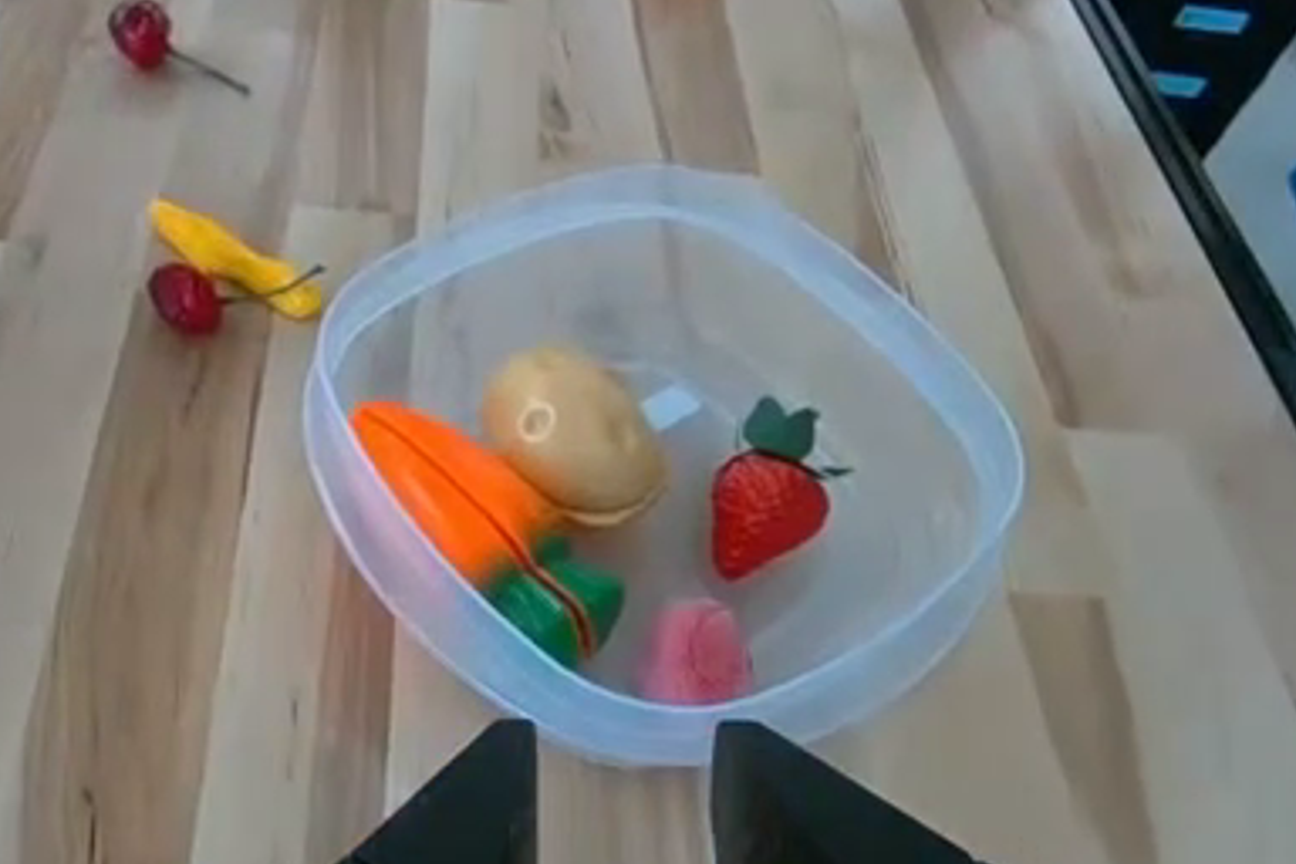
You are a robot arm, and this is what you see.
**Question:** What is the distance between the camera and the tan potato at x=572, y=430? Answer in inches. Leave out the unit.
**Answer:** 11

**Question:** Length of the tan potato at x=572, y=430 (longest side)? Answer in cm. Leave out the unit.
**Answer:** 6

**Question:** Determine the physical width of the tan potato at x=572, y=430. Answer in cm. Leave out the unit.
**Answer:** 4

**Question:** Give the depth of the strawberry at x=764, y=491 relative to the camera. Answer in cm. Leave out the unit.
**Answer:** 29

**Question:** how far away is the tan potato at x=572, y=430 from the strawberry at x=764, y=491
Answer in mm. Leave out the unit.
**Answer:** 54

